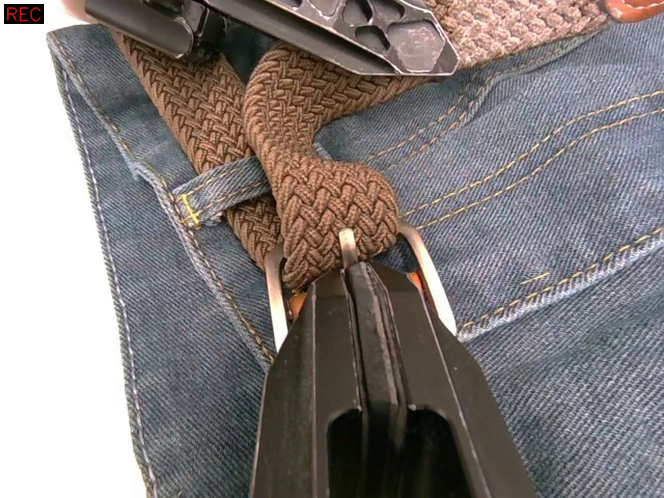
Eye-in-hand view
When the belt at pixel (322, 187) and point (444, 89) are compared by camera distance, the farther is point (444, 89).
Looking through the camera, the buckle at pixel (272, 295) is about 3.8 inches away.
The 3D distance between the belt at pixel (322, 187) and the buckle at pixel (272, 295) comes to 1.1 inches.
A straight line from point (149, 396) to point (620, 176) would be 5.2 inches long.
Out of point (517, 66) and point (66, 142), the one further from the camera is point (66, 142).
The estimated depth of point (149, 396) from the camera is 4.0 inches.
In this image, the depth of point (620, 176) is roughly 4.0 inches.
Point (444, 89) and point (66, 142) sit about 5.7 inches from each other.
